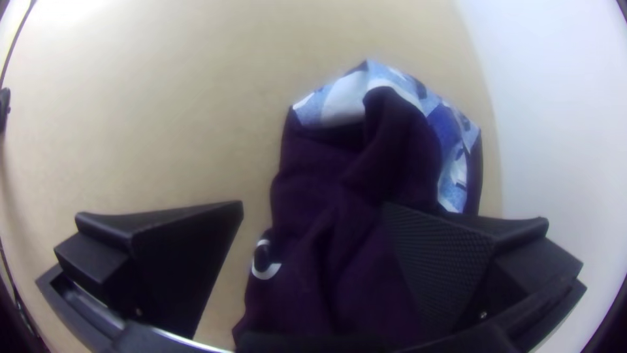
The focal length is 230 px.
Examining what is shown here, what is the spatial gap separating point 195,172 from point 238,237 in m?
0.05

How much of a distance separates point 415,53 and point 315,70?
14.8 centimetres

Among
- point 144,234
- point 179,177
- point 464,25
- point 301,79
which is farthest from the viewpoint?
point 464,25

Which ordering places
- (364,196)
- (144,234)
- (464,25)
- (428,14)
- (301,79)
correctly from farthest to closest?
(464,25) → (428,14) → (301,79) → (364,196) → (144,234)

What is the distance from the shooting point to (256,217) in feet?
0.45

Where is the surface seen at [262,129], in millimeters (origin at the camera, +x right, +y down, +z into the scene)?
(-34, -14, 148)

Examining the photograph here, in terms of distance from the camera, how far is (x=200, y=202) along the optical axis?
12.4 centimetres

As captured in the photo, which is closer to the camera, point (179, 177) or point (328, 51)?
point (179, 177)

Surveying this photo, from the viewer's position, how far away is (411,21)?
0.24 m

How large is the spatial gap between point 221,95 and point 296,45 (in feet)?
0.24

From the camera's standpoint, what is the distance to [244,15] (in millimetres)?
150

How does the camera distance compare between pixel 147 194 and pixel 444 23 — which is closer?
pixel 147 194

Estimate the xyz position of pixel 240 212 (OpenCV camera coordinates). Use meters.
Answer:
(-0.037, 0.032, 0.105)

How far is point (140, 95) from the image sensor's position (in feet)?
0.37

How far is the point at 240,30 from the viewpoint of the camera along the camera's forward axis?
0.485ft

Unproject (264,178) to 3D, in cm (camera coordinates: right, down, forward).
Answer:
(-3.2, 1.8, 14.4)

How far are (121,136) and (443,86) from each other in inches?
13.31

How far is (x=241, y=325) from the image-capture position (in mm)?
117

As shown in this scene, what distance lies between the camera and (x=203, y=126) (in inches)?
5.14

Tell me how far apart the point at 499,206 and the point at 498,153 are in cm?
10.5

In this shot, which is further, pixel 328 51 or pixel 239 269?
pixel 328 51

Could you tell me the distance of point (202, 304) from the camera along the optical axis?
6.4 cm

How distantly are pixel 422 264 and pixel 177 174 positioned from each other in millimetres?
138
